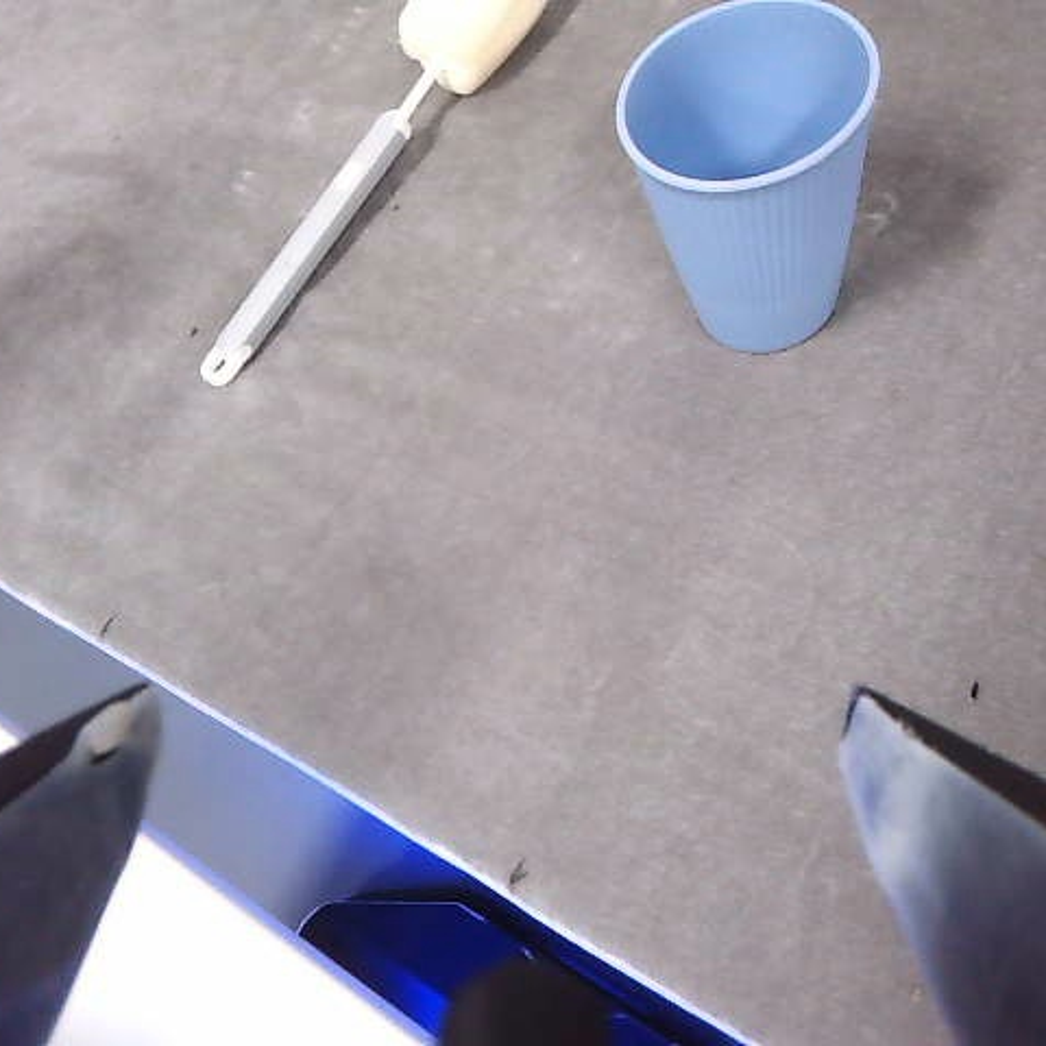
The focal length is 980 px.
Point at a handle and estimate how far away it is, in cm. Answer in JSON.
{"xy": [236, 347], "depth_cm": 47.9}
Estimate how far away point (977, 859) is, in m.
0.10
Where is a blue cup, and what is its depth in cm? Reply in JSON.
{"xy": [744, 110], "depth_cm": 35.8}
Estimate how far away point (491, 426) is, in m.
0.42
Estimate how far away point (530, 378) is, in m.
0.42
